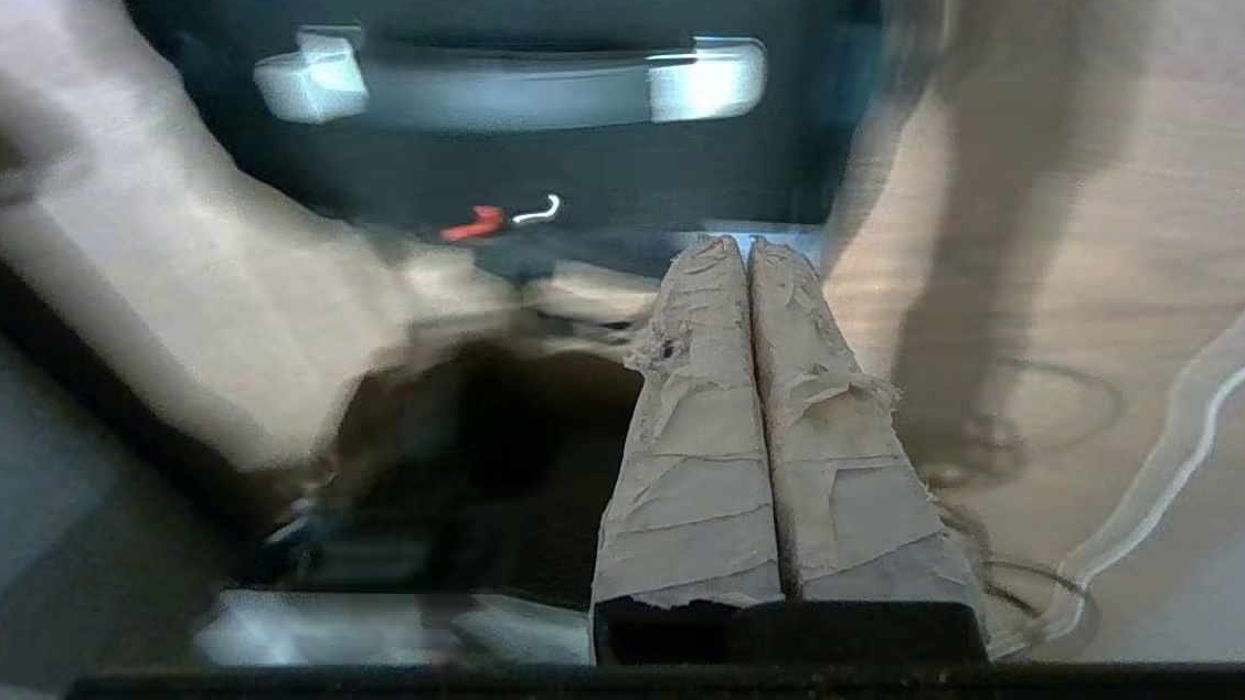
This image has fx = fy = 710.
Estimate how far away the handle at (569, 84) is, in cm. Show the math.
True size ≈ 22.2 cm
Edges: (254, 76), (764, 89)
Size in pixels = sqrt((764 - 254)^2 + (89 - 76)^2) = 510 px
Distance = focal length * true size / size in pixels = 710 * 22.2 / 510 = 30.9 cm
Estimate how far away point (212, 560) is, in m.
0.820
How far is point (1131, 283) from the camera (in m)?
0.546
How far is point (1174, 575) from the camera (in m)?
0.876
